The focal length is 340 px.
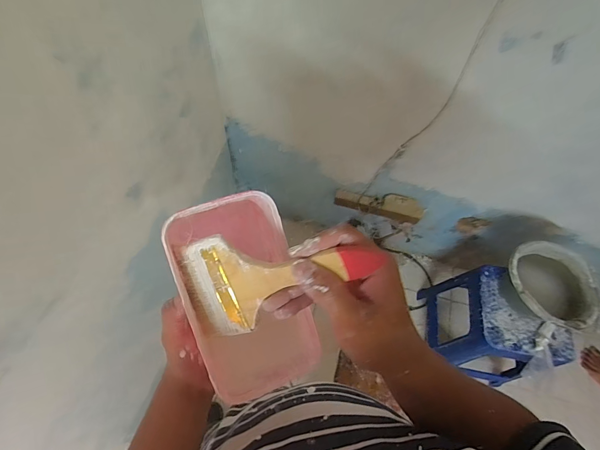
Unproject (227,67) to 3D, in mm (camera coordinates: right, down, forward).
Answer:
(-216, -468, 1011)

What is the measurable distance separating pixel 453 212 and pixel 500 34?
72.5 centimetres

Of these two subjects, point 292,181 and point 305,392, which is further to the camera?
point 292,181

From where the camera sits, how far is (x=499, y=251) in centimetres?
135.8

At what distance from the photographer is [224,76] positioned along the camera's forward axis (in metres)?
1.042

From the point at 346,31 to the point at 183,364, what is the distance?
87.0cm

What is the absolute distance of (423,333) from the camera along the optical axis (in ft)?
4.891

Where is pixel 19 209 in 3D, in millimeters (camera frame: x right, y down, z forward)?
(-418, -23, 500)

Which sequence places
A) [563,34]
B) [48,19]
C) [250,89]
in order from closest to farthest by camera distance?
[48,19] → [563,34] → [250,89]

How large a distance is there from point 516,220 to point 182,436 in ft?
4.113

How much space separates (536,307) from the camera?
3.134ft

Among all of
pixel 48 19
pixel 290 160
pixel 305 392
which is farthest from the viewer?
pixel 290 160

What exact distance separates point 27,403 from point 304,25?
1.021 metres

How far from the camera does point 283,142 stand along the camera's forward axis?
122.3 centimetres

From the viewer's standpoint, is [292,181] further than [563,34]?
Yes

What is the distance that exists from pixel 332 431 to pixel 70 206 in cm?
56.3

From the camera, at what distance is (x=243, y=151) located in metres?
1.279

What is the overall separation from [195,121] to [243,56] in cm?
23.2

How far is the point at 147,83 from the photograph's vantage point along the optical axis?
720 mm

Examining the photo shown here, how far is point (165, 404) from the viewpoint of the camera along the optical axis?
342mm

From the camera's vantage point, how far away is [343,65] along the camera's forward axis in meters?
0.973

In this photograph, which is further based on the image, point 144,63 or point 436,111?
point 436,111

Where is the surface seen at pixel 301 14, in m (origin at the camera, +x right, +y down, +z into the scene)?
(0.003, -0.529, 0.860)
